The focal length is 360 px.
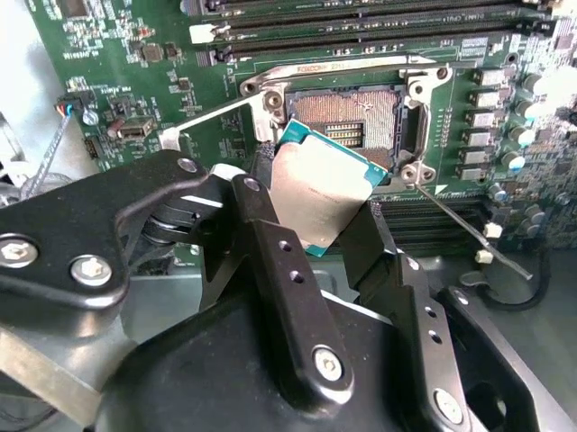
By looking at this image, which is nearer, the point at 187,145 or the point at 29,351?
the point at 29,351

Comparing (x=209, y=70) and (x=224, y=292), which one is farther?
(x=209, y=70)

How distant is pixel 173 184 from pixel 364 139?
122 mm

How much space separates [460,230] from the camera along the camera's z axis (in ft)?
0.728

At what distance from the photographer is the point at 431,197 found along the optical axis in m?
0.192

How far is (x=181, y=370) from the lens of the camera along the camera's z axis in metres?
0.056

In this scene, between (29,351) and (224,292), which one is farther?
(224,292)

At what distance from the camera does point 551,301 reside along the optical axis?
204 millimetres

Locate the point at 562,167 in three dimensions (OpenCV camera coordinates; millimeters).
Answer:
(153, -26, 197)

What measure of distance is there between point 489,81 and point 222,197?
0.140 metres

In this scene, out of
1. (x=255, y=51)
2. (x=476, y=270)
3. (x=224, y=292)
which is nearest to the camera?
(x=224, y=292)

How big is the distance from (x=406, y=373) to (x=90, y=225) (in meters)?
0.071

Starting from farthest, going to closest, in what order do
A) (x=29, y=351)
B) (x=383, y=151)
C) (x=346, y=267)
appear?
(x=383, y=151) > (x=346, y=267) > (x=29, y=351)

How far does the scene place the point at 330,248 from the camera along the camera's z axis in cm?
23.3

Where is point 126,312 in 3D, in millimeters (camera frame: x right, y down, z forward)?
(-102, 63, 225)

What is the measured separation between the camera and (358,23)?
0.158 metres

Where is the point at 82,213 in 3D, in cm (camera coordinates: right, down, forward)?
(-4.1, 0.0, 7.1)

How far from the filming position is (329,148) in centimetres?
14.1

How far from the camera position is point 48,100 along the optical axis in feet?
0.656

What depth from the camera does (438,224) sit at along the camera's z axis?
0.725 ft

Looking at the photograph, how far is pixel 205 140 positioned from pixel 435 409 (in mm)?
168

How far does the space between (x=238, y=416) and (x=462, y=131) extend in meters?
0.183

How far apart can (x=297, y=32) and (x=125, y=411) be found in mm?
159
